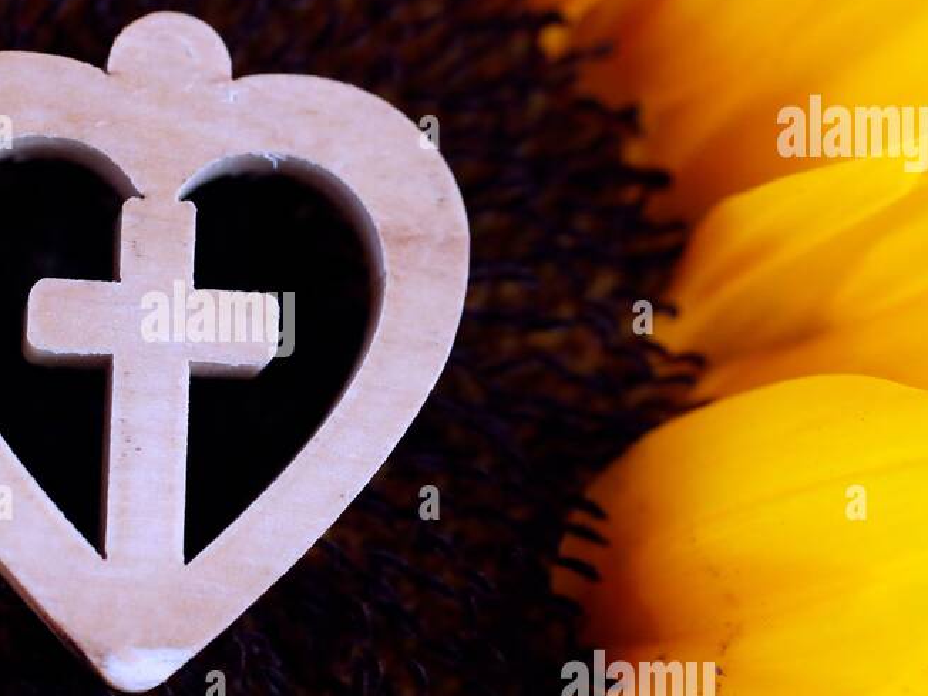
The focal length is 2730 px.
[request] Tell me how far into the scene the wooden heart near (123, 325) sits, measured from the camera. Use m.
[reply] roughly 0.165 m
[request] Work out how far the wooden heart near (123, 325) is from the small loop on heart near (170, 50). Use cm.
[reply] roughly 1.8 cm
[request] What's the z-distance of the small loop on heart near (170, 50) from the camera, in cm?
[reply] roughly 17.1 cm
